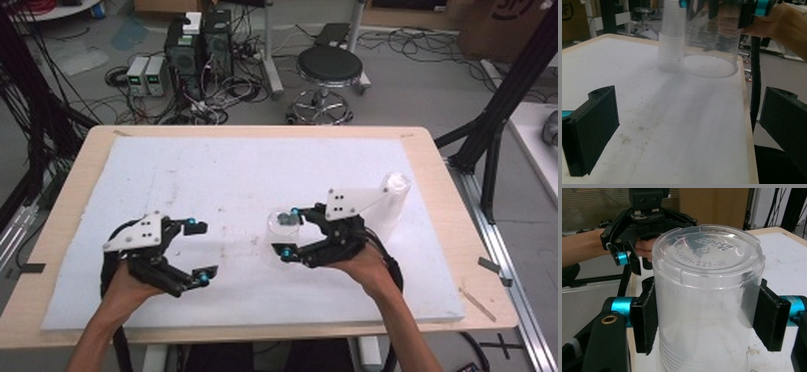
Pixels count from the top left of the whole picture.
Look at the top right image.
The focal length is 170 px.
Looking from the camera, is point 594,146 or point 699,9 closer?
point 594,146

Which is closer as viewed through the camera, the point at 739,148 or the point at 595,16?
the point at 739,148

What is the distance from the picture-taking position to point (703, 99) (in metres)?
0.353

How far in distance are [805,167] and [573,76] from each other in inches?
17.03

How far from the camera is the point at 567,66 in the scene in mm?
404

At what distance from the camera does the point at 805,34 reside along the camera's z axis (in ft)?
0.995

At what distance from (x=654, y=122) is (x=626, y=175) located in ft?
0.322

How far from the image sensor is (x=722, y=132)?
0.280 meters

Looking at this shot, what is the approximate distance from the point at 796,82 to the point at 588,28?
263.1cm

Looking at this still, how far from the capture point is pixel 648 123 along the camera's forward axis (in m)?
0.274

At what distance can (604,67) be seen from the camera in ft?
1.389

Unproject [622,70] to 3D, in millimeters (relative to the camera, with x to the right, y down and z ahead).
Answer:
(-161, -56, 418)

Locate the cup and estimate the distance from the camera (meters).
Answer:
(710, 42), 0.168 meters

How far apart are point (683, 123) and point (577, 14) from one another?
2.351 m

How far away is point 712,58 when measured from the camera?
0.175m

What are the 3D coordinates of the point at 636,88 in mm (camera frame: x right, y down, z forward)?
(-105, -8, 357)

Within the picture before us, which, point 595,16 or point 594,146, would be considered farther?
point 595,16

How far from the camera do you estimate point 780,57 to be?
2623 millimetres
